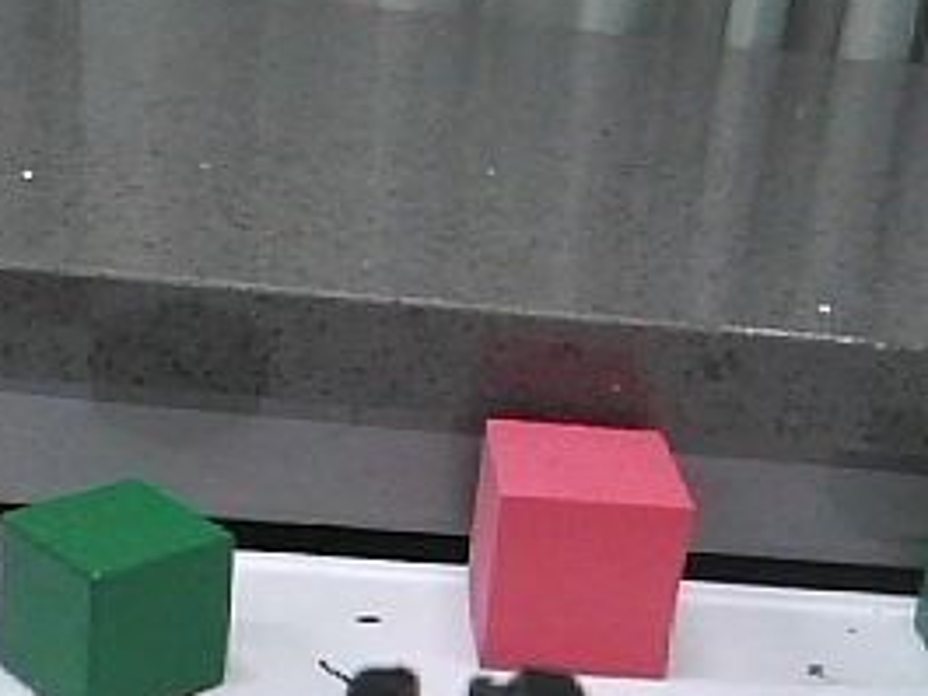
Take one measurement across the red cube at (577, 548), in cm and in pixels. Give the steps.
Physical size ≈ 6.4 cm
Opposite edges: (475, 541), (685, 557)
Apparent size = √((685 − 475)² + (557 − 541)²) = 211 px
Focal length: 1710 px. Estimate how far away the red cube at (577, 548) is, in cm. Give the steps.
Distance from the camera = focal length × physical size / apparent size = 1710 × 6.4 / 211 = 51.9 cm
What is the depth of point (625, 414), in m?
0.582
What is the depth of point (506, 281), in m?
0.595
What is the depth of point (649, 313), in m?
0.580
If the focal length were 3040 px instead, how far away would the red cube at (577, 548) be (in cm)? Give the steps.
Distance from the camera = focal length × physical size / apparent size = 3040 × 6.4 / 211 = 92.2 cm
